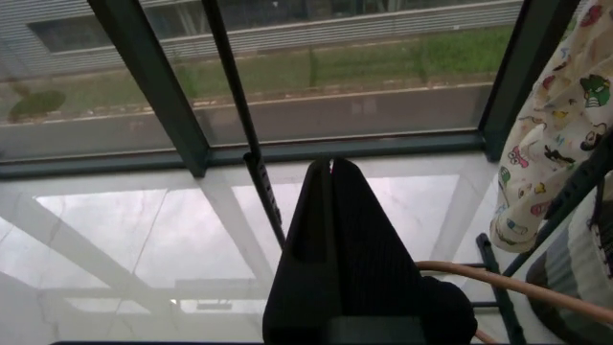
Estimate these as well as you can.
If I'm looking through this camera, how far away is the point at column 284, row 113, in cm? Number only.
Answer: 145.7
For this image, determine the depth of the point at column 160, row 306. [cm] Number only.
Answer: 118.5
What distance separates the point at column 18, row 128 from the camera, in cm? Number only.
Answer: 161.9
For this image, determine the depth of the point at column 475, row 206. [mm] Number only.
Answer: 1239
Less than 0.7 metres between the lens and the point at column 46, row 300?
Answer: no
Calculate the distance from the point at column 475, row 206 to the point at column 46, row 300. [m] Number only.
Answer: 1.778
